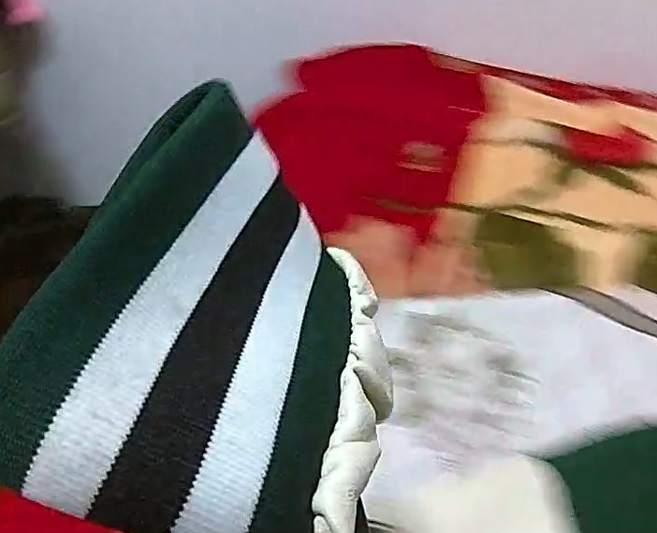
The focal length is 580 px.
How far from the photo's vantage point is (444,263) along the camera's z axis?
520 mm

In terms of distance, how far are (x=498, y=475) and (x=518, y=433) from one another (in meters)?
0.04

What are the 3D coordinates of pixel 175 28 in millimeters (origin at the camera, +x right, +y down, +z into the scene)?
(-302, -500, 1091)

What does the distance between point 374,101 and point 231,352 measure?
78.2 centimetres

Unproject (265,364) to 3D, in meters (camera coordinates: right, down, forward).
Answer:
(-0.010, 0.015, 0.088)

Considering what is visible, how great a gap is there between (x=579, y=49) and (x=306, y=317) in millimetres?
981

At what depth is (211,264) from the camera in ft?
0.29

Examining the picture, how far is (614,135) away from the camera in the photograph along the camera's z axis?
28.51 inches

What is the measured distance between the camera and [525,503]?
0.32 m

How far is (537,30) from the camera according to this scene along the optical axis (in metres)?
0.89

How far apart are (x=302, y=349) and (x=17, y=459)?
0.05 metres

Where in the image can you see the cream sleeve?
(354, 377)

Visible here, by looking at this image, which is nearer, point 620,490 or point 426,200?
point 620,490

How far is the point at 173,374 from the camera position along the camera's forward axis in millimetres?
74

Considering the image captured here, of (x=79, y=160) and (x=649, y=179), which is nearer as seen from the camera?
(x=649, y=179)

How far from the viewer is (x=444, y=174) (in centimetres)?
65.9

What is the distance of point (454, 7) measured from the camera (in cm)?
91.8
